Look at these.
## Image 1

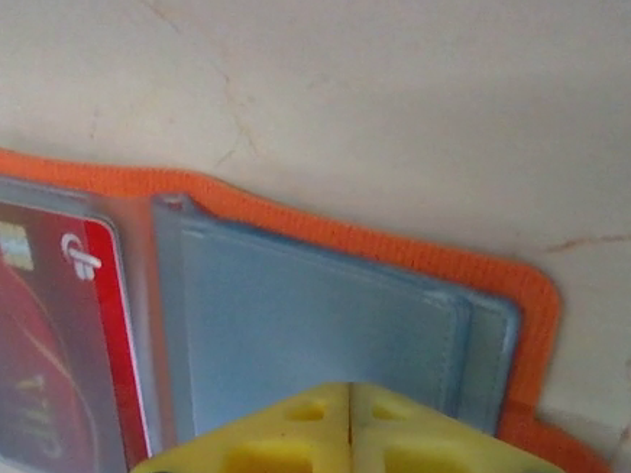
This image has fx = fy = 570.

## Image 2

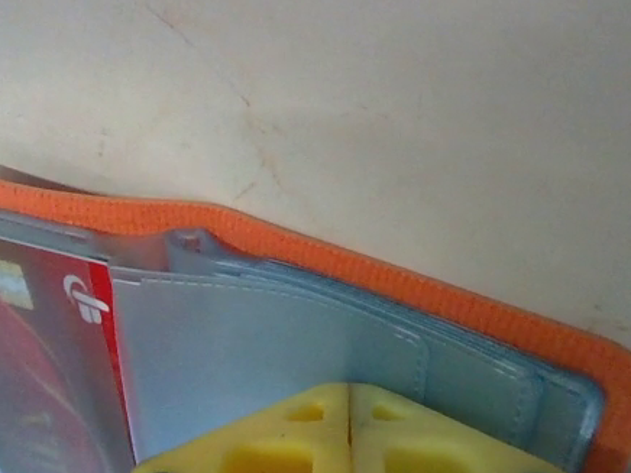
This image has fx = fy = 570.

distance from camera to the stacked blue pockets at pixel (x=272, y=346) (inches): 3.8
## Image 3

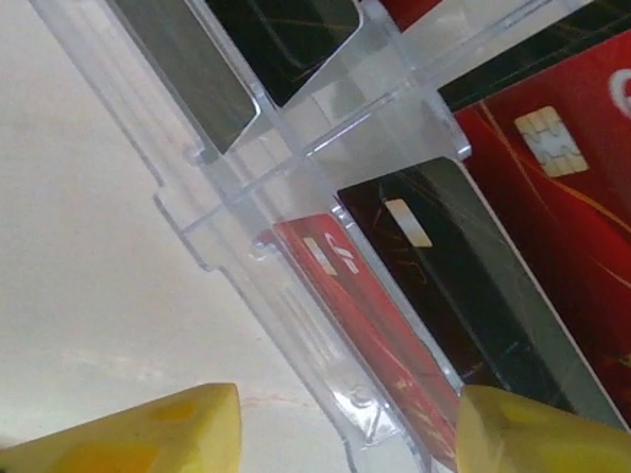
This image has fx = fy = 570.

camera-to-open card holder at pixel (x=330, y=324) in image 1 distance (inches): 4.0
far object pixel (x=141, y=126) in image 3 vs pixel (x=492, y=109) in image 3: pixel (x=141, y=126) in image 3
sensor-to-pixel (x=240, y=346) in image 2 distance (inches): 3.9
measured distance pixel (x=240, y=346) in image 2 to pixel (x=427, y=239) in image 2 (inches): 1.6
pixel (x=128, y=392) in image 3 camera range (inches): 8.3
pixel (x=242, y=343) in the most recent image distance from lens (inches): 7.8
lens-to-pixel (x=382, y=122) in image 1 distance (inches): 3.5
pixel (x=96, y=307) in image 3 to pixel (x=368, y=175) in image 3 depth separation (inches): 3.7
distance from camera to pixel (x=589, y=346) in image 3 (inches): 4.1
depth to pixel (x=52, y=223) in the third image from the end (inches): 4.7
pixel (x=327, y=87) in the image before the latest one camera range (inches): 3.0
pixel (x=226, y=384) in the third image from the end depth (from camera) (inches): 4.8
